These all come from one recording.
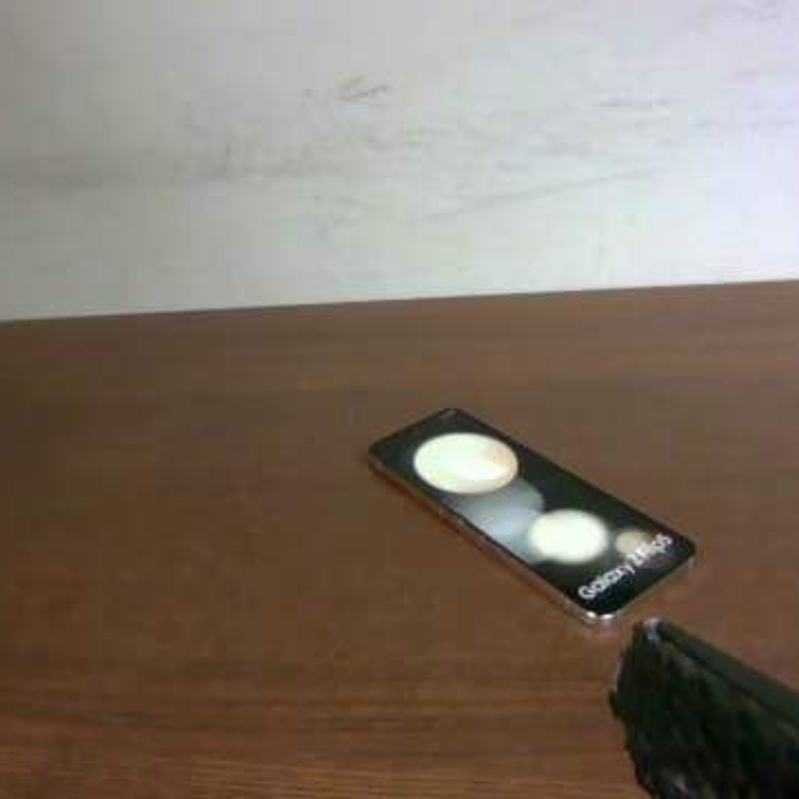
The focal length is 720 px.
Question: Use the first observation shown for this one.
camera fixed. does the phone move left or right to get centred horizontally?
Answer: left

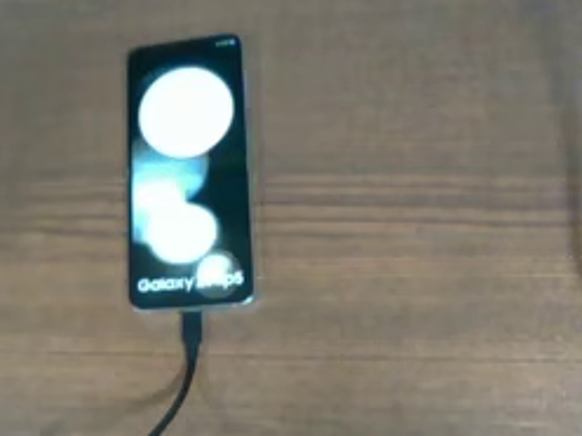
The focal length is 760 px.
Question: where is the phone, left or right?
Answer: left

